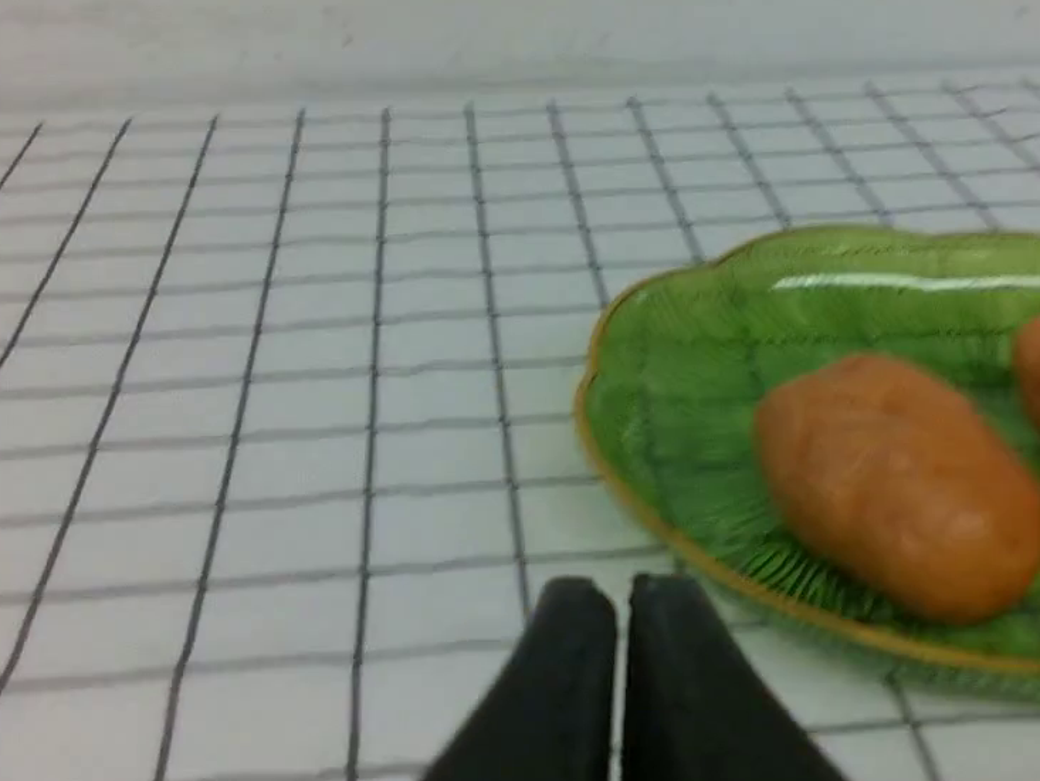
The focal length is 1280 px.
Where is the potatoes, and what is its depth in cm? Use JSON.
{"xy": [903, 483], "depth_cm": 33.8}
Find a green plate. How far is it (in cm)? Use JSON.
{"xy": [677, 364], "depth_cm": 46.2}
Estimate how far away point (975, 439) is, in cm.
35.1
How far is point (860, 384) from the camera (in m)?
0.367
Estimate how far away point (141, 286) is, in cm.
54.4
